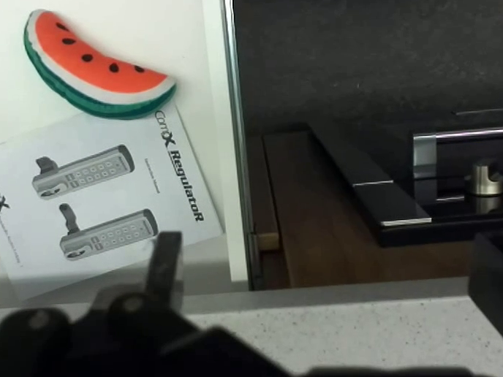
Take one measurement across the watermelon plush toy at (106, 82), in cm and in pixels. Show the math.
Physical span ≈ 12.4 cm
Opposite edges: (24, 38), (156, 109)
Span in pixels = √((156 − 24)² + (109 − 38)²) = 150 px
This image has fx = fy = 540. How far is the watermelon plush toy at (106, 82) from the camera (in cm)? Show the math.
Distance from the camera = focal length × physical span / span in pixels = 540 × 12.4 / 150 = 44.6 cm
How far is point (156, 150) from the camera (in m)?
0.488
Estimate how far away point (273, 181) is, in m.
0.761
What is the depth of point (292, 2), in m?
1.136
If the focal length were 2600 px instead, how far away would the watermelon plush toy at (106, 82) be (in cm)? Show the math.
Distance from the camera = focal length × physical span / span in pixels = 2600 × 12.4 / 150 = 214.9 cm
